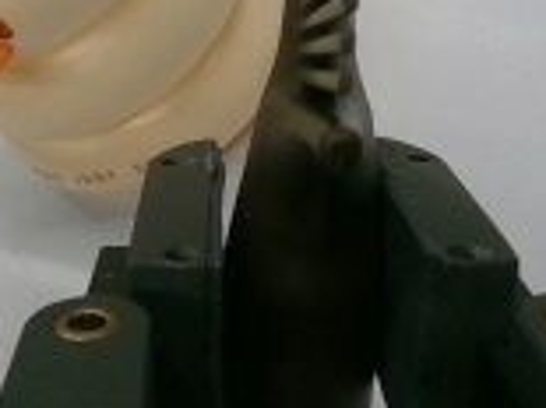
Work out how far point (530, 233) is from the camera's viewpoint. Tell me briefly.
The camera is separated from point (530, 233) by 0.19 meters.

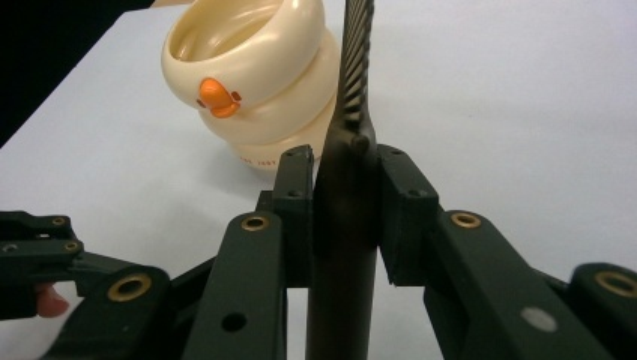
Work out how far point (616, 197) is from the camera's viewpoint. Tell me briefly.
The camera is separated from point (616, 197) by 0.16 meters.

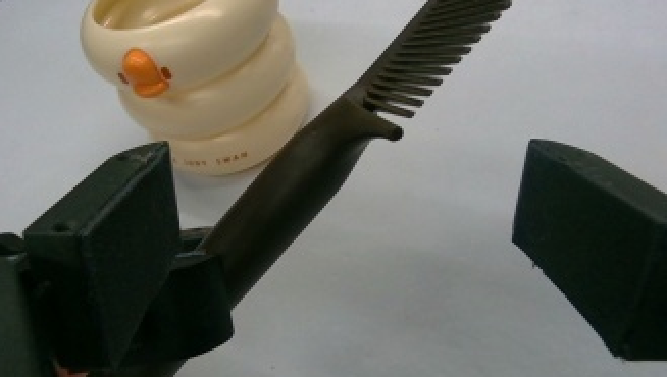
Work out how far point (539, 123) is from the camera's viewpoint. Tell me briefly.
The camera is separated from point (539, 123) by 0.24 meters.

